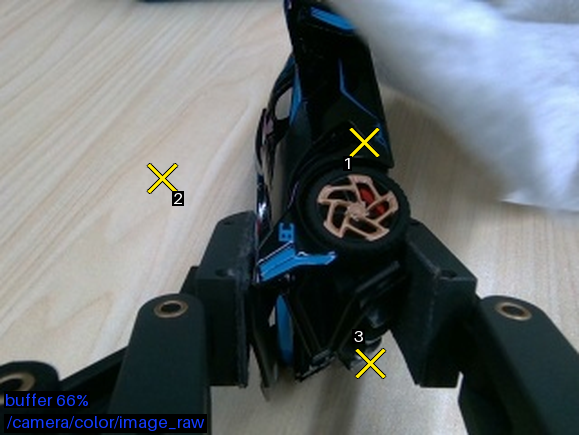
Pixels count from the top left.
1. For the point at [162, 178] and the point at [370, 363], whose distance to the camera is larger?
Farther: the point at [162, 178]
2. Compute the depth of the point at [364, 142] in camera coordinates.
Somewhere near 0.091 meters.
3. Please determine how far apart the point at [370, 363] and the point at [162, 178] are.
0.115 meters or so.
